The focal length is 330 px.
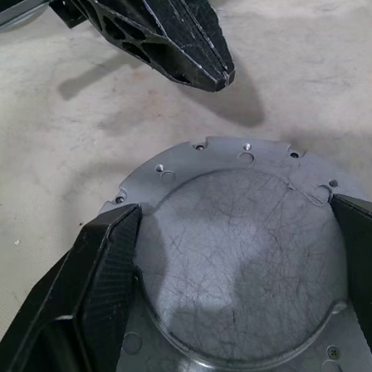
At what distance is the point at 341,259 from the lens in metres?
0.09

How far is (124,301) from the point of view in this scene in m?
0.08

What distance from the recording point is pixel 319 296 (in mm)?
84

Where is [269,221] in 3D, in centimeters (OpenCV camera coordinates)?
(2.5, 1.0, 9.6)

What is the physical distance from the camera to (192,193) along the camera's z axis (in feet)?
0.35

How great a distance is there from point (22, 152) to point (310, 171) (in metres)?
0.13

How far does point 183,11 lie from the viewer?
0.09 meters

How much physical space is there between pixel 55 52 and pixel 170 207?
0.14m

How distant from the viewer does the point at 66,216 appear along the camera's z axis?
0.452ft

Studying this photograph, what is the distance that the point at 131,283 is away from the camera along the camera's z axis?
0.09 m

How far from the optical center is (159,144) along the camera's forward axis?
0.16 metres

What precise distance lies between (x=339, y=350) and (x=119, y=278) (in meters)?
0.06

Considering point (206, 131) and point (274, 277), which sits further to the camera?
point (206, 131)

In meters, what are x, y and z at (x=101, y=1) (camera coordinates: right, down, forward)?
(-0.025, -0.054, 0.097)

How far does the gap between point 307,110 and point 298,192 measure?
70 mm

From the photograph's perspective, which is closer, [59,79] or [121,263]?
[121,263]

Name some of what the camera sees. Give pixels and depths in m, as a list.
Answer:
- lid [234,258]: 0.091 m
